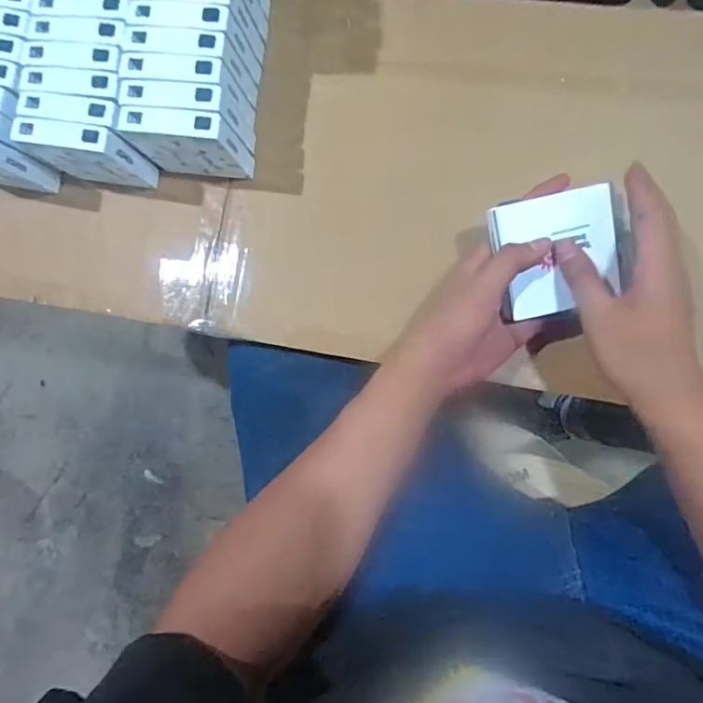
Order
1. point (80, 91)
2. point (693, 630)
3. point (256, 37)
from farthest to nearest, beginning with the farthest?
point (256, 37), point (80, 91), point (693, 630)

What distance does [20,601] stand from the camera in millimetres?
1311

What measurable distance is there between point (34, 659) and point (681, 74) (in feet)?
5.584

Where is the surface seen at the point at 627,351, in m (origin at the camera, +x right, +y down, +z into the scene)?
(0.185, 0.000, 0.354)

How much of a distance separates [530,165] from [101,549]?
1303 mm

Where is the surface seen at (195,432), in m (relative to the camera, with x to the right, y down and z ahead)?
(-0.382, 0.197, 1.287)

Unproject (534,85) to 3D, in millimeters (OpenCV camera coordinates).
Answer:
(165, -239, 473)

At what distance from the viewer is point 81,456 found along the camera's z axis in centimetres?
131.0

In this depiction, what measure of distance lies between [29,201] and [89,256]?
3.11 inches

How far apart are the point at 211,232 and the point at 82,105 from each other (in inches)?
5.54

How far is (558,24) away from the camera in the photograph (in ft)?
1.480

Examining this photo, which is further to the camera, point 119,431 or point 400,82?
point 119,431

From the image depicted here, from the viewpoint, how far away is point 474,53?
0.468 m

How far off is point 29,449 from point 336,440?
1.223 m

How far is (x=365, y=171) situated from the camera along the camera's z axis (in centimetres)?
49.3

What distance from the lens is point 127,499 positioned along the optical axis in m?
1.282

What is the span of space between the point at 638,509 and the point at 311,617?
0.288 metres

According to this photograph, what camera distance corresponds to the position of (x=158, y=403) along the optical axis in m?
1.282

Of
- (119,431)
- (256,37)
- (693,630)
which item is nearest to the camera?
(693,630)

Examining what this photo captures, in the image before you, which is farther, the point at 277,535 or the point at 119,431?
the point at 119,431

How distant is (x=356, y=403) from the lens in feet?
1.340

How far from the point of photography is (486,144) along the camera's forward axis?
497 mm

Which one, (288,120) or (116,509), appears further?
(116,509)
